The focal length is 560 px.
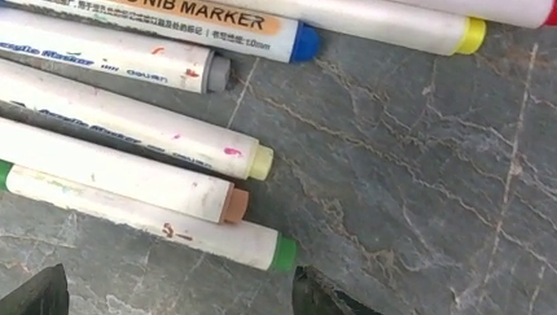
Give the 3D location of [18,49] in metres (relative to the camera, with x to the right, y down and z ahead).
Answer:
(-0.078, -0.033, 0.161)

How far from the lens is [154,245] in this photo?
0.590ft

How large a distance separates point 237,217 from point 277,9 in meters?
0.061

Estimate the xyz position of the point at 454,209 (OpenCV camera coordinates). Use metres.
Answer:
(0.053, 0.017, 0.183)

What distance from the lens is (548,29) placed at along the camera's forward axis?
0.177m

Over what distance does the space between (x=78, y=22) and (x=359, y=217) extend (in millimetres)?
105

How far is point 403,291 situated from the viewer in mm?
187

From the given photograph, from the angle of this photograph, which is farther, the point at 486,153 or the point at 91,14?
the point at 486,153

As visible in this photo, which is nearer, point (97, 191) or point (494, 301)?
point (97, 191)

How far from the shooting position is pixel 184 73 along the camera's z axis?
16.2 centimetres

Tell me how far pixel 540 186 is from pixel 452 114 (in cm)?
3.5

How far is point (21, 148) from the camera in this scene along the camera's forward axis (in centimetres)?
16.4

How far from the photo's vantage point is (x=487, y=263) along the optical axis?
0.187 m

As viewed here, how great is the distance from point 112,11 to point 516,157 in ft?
0.418

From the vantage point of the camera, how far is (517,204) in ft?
0.604

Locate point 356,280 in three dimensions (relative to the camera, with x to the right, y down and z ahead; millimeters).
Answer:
(25, 40, 185)

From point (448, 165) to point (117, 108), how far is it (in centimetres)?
10.2

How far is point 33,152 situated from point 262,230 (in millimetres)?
75

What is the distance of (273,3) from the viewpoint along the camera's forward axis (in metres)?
0.160

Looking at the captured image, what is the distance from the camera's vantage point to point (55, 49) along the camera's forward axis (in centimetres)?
16.0
